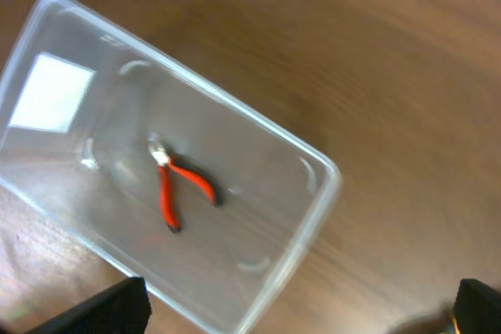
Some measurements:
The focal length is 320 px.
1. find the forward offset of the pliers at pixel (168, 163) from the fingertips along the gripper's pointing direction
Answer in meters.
0.281 meters forward.
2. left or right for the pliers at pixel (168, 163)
Looks like left.
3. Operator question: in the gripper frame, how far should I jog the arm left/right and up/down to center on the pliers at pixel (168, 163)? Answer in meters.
Shift 0.157 meters left and 0.073 meters down.
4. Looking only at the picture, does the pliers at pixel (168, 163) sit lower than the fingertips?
No.
